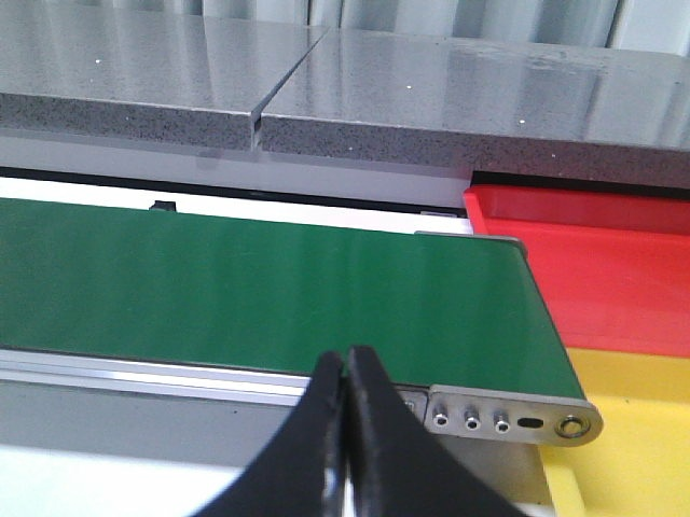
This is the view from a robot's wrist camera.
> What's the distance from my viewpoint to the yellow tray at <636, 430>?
The camera is 32.2 cm from the yellow tray at <636, 430>.
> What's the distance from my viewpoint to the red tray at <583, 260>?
The camera is 49.6 cm from the red tray at <583, 260>.
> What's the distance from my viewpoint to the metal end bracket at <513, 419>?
The camera is 25.0 cm from the metal end bracket at <513, 419>.
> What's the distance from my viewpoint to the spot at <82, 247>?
The camera is 33.9 cm from the spot at <82, 247>.
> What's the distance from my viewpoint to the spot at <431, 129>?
The camera is 50.8 cm from the spot at <431, 129>.
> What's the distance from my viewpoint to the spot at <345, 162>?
The camera is 54.2 cm from the spot at <345, 162>.
